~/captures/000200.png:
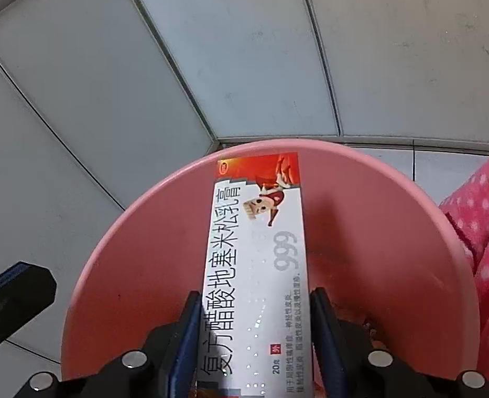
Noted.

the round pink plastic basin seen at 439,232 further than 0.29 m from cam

no

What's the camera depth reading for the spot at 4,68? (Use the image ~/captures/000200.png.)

0.395 m

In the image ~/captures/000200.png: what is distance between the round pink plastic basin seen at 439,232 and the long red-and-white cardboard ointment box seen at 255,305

0.087 m

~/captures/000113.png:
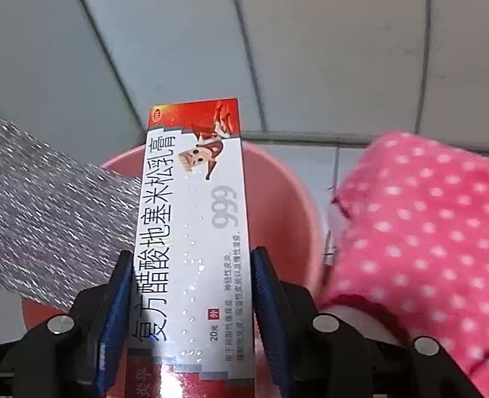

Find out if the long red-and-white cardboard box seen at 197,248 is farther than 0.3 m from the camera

no

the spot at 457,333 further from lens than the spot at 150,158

yes

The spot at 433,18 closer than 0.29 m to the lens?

no

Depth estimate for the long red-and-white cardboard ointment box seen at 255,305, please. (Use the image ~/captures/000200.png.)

0.105 m

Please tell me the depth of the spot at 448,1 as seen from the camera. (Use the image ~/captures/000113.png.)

0.509 m

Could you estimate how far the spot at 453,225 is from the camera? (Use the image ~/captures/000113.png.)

0.200 m

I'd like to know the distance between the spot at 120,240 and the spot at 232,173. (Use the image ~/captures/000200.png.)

0.107 m

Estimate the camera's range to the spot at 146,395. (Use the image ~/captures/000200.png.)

0.066 m

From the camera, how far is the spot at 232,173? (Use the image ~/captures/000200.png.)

0.146 m

